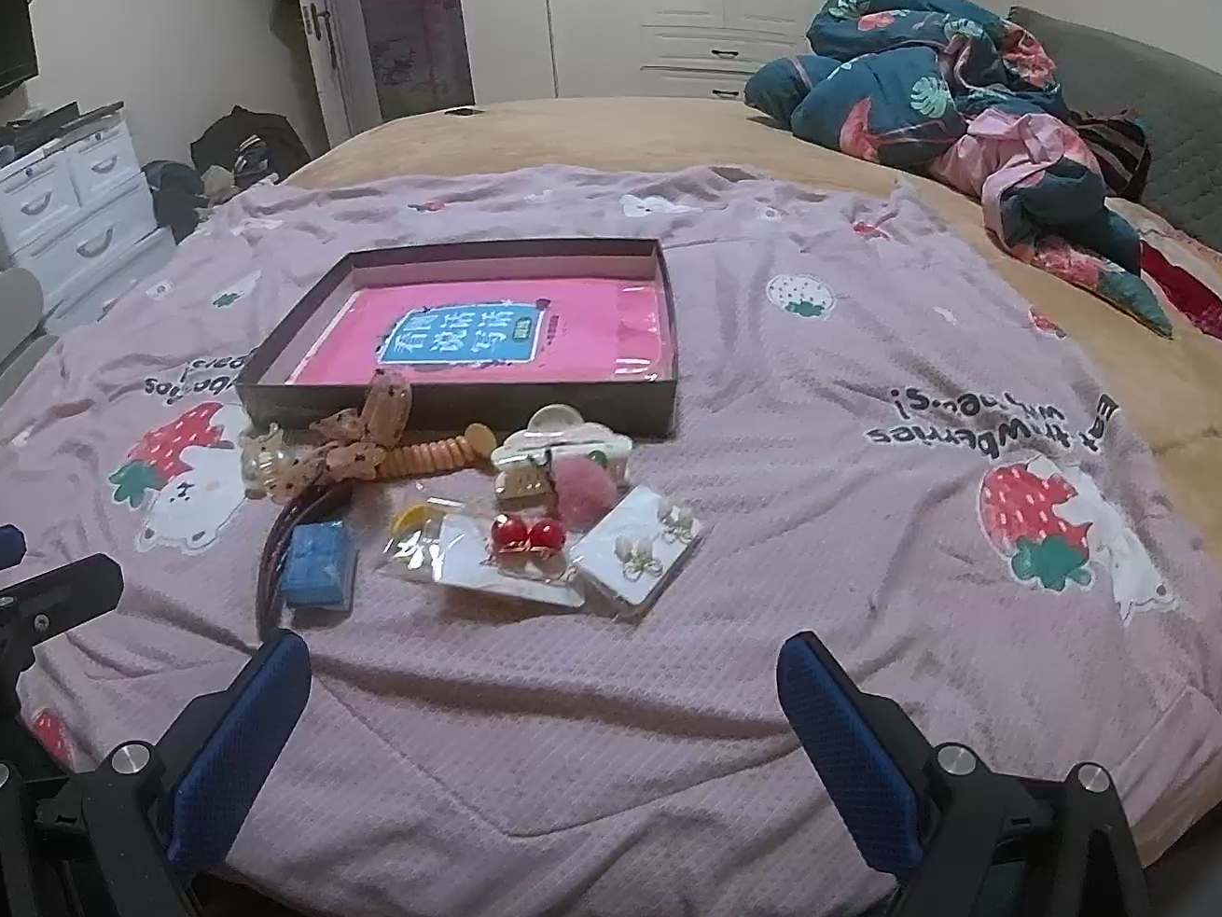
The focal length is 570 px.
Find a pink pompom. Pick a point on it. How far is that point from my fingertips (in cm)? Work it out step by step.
Where the fingertips would meet: pixel (550, 636), depth ~ 12.9 cm
Pink pompom: pixel (584, 485), depth ~ 28.1 cm
Forward = object depth - fingertip depth = 28.1 - 12.9 = 15.2 cm
Right of the fingertips ~ 1.8 cm
Down from the fingertips ~ -3.3 cm
Distance = sqrt(forward**2 + right**2 + down**2) = sqrt(15.2**2 + 1.8**2 + (-3.3)**2) = 15.7 cm
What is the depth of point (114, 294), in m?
1.208
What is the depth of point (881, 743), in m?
0.072
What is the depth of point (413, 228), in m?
0.610
